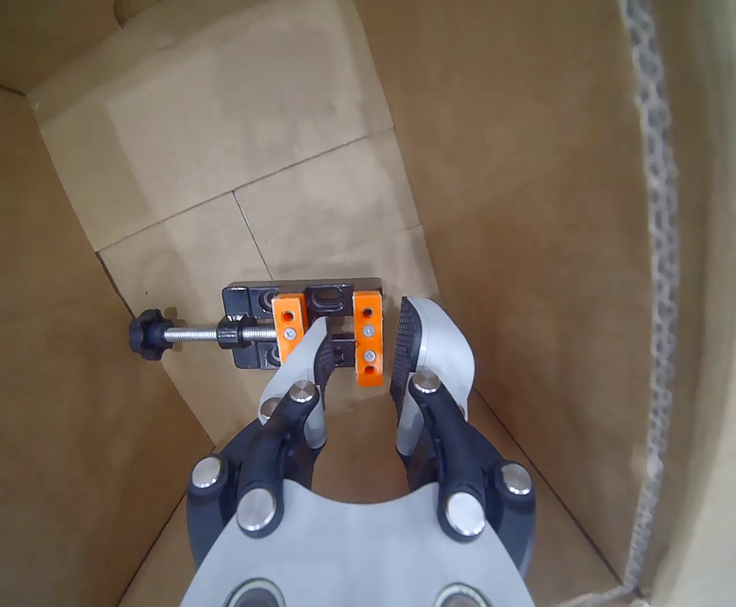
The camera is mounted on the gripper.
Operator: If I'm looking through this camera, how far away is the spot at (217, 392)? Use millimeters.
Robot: approx. 227 mm
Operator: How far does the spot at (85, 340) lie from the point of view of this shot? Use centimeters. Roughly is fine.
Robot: approx. 17 cm
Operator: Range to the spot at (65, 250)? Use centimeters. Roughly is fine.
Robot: approx. 17 cm
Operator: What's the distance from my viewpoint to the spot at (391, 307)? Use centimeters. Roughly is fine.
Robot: approx. 21 cm
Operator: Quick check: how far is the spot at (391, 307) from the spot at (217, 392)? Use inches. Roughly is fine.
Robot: approx. 6 in
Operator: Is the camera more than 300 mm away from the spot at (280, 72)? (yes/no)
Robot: no
